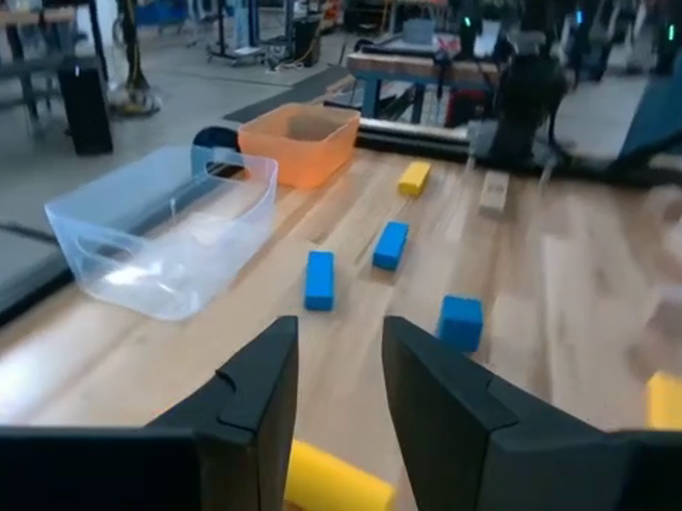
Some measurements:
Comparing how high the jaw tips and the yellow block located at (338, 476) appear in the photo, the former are higher.
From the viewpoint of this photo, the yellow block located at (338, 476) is 23.9 cm away.
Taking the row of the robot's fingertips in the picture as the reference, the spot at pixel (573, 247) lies above it.
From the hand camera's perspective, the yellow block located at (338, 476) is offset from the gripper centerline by 13.2 cm down.
